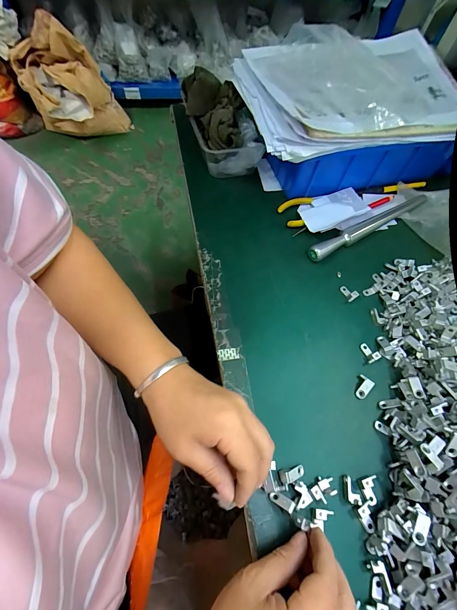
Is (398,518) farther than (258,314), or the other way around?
(258,314)

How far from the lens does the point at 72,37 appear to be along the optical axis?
1.788 m

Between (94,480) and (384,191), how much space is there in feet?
1.714

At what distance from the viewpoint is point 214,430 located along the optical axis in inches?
8.38

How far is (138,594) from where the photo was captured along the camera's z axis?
32.2 cm

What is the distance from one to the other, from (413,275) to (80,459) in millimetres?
420

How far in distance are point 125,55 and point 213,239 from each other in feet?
7.277

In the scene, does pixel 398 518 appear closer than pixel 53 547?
No

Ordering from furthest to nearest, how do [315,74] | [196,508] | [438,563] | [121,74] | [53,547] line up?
1. [121,74]
2. [196,508]
3. [315,74]
4. [438,563]
5. [53,547]

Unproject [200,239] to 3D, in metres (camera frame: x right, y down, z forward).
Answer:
(-0.039, -0.092, 0.404)

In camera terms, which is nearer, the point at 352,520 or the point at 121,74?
the point at 352,520

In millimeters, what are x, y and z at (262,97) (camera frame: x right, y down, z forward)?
(46, -279, 390)

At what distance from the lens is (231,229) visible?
0.414 meters

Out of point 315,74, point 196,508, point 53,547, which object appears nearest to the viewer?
point 53,547

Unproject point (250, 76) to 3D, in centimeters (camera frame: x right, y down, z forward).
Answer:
(3.1, -32.8, 41.5)

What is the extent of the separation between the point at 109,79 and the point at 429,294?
2395mm

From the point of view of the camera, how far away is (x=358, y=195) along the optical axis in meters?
0.449

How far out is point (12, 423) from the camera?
16.0cm

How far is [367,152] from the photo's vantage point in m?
0.385

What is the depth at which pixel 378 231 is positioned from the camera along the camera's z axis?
428 millimetres

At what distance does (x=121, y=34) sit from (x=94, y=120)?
2.396 feet

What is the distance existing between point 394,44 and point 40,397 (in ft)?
2.062

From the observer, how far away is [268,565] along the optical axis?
0.715ft
